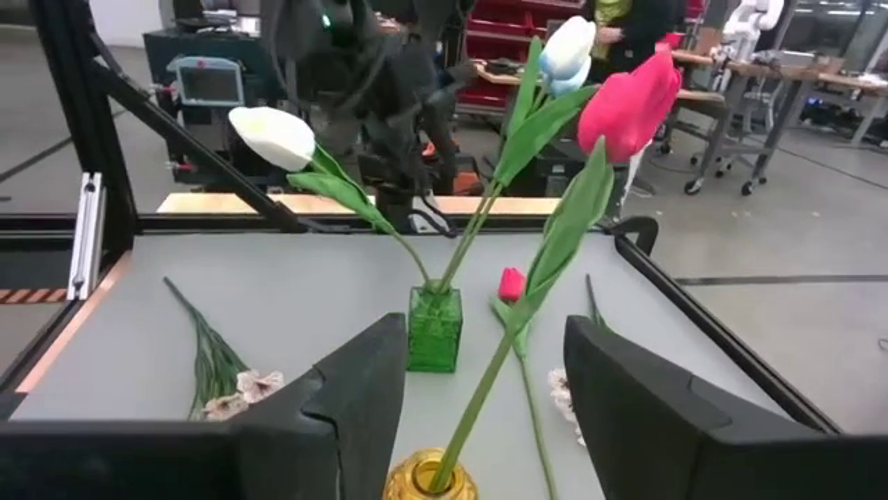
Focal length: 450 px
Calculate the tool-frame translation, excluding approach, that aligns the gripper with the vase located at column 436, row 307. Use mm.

21 mm left, then 145 mm down

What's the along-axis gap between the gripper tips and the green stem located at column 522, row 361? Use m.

~0.309 m

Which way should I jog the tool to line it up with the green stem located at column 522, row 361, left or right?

Right

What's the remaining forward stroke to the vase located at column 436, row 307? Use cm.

~28.7 cm

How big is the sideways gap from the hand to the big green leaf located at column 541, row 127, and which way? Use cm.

6.7 cm right

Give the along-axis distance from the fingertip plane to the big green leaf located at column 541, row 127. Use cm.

~28.6 cm

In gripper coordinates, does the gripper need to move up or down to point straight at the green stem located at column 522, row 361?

Down

